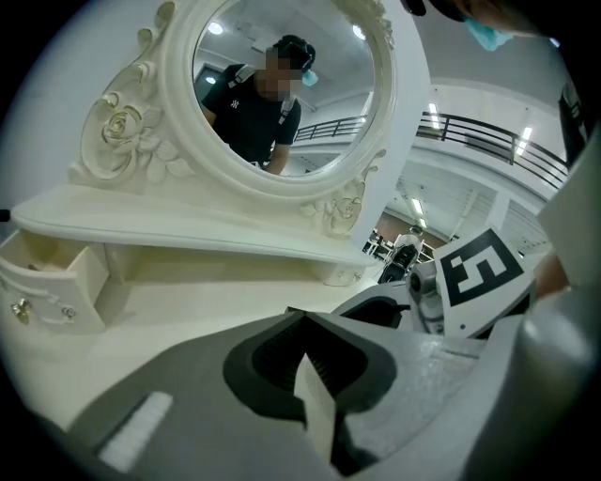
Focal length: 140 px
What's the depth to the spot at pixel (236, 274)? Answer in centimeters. About 24.1 centimeters from the camera.
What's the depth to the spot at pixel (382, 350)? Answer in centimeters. About 4.7 centimeters from the camera.
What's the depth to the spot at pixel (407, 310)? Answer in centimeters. About 10.9 centimeters from the camera.
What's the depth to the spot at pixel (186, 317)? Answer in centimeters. About 13.2 centimeters from the camera.
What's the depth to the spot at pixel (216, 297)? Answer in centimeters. About 18.2 centimeters from the camera.
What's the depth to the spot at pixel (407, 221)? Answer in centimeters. About 399.4 centimeters from the camera.
